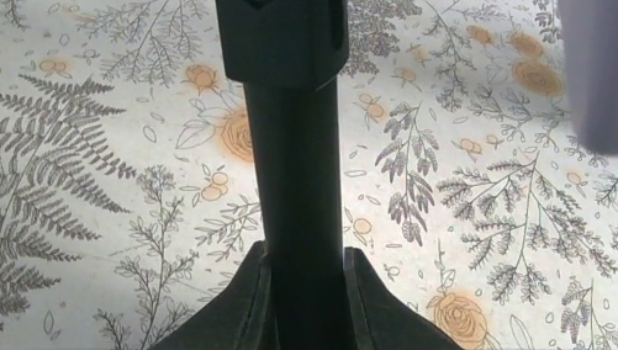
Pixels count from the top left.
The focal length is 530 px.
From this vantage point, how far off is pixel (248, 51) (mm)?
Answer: Around 91mm
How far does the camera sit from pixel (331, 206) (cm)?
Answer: Around 10.8cm
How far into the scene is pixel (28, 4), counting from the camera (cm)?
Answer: Around 33.0cm
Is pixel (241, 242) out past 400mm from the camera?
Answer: No
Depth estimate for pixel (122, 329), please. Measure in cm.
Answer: Around 21.2cm
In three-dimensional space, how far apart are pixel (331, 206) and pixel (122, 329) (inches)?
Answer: Around 5.6in
